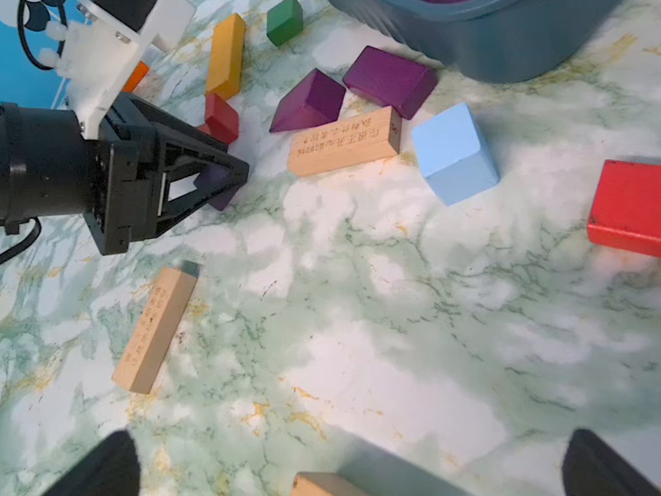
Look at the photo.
**Question:** How much does the wrist need to advance for the fingertips to be even with the tan block at <360, 140>?
Options: 18 cm | 11 cm
**Answer:** 18 cm

**Question:** Is the purple cube at <390, 79> positioned less than 48 cm from the arm's fingertips?
Options: Yes | No
**Answer:** Yes

**Question:** Give the two-axis move, ignoring depth, that centers the gripper on the tan block at <360, 140>. Measure in cm.
**Answer:** 1 cm right, 0 cm up

